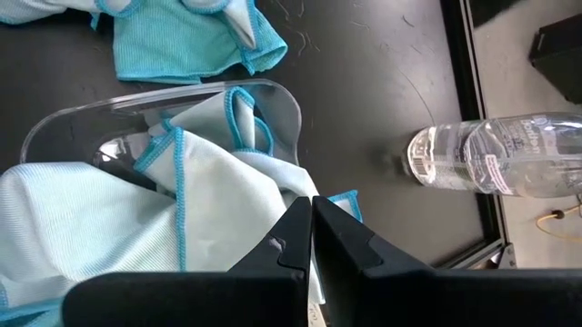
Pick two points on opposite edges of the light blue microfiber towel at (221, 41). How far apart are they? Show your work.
Real size: about 15.3 cm
Edges: (114, 41), (284, 41)
Apparent size = 284 - 114 = 170 px
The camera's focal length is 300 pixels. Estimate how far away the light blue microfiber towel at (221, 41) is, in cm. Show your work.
Depth = focal length * real size / apparent size = 300 * 15.3 / 170 = 27.0 cm
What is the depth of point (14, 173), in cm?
14.9
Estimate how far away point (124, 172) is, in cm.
26.5
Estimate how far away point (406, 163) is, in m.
0.398
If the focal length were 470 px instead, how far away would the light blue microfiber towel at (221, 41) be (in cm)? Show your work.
Depth = focal length * real size / apparent size = 470 * 15.3 / 170 = 42.3 cm
